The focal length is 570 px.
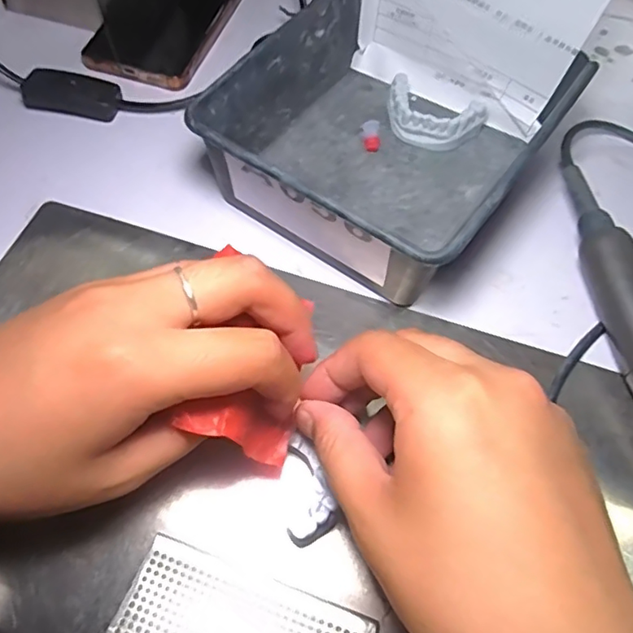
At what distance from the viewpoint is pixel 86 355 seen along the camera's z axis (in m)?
0.182

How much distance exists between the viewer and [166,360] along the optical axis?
186mm

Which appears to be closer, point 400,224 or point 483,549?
point 483,549

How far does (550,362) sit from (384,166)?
15.2cm

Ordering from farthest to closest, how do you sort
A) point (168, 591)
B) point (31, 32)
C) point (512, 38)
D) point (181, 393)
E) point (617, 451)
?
point (31, 32)
point (512, 38)
point (617, 451)
point (168, 591)
point (181, 393)

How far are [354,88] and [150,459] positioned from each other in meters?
0.291

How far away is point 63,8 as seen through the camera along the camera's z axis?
17.19 inches

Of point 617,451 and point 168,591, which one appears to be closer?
point 168,591

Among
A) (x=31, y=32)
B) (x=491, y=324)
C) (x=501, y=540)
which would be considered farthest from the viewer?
(x=31, y=32)

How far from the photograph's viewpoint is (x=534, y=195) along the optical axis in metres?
0.350

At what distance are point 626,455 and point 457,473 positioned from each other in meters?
0.150

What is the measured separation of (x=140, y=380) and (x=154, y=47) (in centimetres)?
38.3

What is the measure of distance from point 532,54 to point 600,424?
211 mm

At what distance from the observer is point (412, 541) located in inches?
6.77

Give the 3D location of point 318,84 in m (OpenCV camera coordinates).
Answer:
(0.001, -0.150, 0.373)

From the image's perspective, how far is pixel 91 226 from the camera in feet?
1.067

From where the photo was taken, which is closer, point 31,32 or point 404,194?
point 404,194

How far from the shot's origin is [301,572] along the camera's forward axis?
24.1 cm

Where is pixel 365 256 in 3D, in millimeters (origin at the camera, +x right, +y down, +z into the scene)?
(27, -32, 312)

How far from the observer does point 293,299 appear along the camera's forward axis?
0.229 meters

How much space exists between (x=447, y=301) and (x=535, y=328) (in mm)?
48

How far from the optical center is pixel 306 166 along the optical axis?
0.353 m

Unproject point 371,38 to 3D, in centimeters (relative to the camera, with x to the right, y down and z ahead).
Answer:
(3.6, -18.5, 38.6)
